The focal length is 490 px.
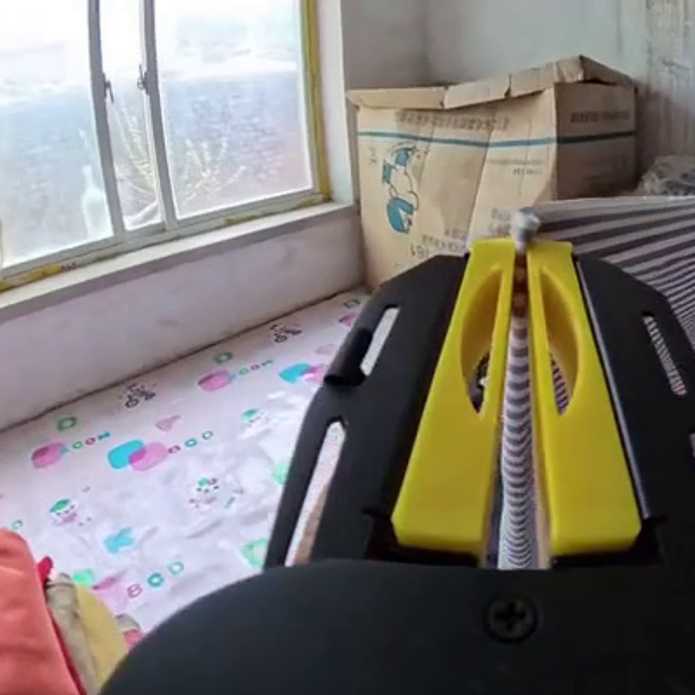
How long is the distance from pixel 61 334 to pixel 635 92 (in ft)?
8.599

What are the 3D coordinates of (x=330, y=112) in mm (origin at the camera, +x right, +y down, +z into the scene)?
(-134, -1211, 2411)

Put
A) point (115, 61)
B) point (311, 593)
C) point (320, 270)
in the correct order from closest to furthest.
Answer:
1. point (311, 593)
2. point (115, 61)
3. point (320, 270)

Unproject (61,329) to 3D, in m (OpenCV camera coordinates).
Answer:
(-1.217, -0.026, 1.968)

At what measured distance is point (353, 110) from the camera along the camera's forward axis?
2283 mm

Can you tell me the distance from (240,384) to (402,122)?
1316 mm

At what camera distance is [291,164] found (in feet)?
8.336

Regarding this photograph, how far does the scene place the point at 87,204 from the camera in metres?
2.034

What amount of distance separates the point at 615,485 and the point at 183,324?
92.88 inches

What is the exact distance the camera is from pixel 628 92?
152.3 centimetres

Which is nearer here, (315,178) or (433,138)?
(433,138)

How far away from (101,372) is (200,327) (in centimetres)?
50.5

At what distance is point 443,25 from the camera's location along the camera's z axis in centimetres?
231.3

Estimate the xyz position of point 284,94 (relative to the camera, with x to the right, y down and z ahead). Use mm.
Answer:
(-389, -1277, 2367)

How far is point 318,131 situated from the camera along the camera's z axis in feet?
8.229

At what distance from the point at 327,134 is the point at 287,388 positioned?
139.1 cm

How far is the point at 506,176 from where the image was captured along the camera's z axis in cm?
164.3

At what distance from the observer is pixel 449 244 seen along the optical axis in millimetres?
1905

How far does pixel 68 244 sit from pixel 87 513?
1.160 meters

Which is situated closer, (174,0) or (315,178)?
(174,0)

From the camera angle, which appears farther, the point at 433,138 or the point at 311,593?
the point at 433,138

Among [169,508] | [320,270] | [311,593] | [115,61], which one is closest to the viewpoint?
[311,593]

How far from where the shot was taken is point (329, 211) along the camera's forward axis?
98.03 inches
